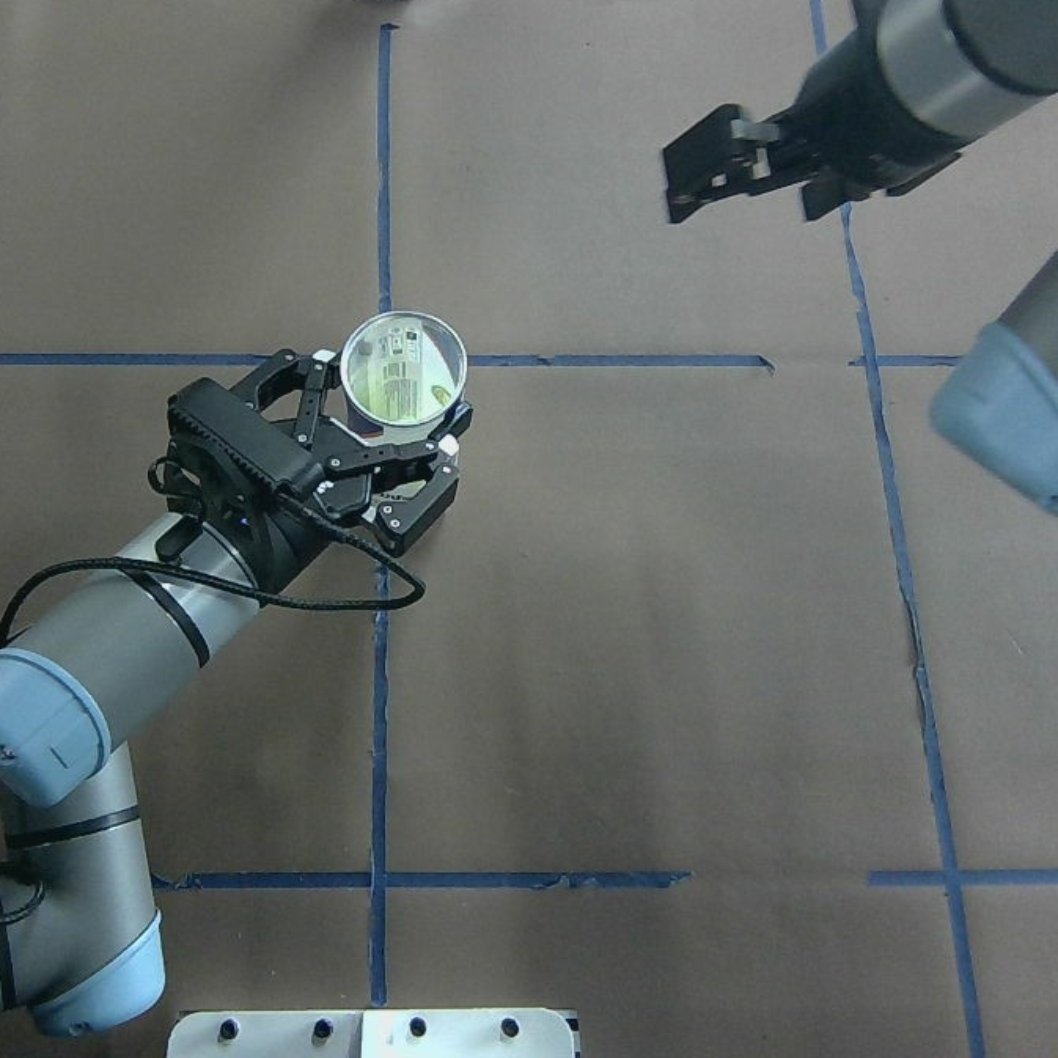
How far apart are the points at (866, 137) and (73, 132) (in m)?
0.71
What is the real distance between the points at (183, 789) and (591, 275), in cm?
52.6
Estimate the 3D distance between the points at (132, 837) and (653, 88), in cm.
77.0
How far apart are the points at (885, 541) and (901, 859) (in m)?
0.23
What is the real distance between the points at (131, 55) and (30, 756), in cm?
72.4
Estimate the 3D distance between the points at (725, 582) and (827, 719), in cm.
12.0
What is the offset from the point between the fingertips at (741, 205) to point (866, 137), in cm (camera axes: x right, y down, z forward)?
1.2, 0.9, -15.4
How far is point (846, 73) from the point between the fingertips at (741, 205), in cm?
15.8
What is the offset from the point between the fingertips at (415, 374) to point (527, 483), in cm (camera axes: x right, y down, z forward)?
8.8, 6.7, 17.0
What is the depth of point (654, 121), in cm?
98.4
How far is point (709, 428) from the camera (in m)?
0.88
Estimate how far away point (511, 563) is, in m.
0.84
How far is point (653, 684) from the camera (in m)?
0.81
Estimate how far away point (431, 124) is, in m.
0.98
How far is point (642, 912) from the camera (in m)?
0.75
